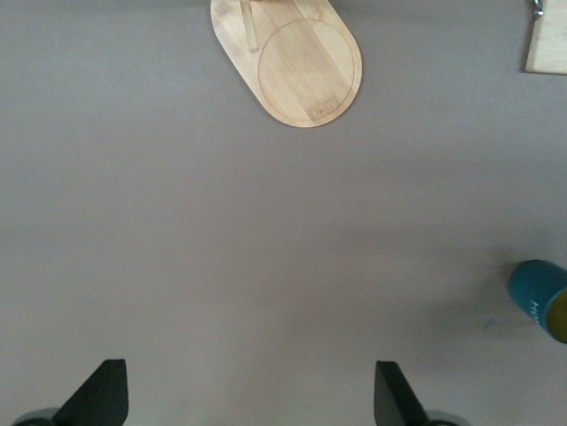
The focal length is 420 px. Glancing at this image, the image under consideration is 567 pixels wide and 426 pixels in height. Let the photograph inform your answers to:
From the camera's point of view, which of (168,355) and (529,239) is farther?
(168,355)

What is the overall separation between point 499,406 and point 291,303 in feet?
1.22

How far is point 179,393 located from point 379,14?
61.3 centimetres

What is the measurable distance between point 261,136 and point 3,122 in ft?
1.13

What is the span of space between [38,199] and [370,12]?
1.657 feet

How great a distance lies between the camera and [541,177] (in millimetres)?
567

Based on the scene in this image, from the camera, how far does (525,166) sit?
22.18 inches

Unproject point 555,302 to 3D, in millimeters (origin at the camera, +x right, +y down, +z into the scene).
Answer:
(325, 107, 501)

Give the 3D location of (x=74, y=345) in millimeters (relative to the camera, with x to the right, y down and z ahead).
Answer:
(-322, 203, 633)

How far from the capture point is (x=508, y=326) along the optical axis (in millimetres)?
619

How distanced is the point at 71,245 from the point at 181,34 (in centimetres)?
32.9

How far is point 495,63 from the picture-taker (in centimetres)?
53.3

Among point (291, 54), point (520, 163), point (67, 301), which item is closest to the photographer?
point (291, 54)

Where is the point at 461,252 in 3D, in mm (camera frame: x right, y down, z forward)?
(249, 56, 592)

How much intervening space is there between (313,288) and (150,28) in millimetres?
406

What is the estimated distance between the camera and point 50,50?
0.53 m

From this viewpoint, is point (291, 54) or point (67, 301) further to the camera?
point (67, 301)

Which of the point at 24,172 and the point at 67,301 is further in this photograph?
the point at 67,301

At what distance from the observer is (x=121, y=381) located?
145mm

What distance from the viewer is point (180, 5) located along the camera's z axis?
20.47 inches

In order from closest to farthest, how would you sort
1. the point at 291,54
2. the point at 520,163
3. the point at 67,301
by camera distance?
the point at 291,54 → the point at 520,163 → the point at 67,301

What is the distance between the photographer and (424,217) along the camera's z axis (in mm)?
581

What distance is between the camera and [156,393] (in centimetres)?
65.3
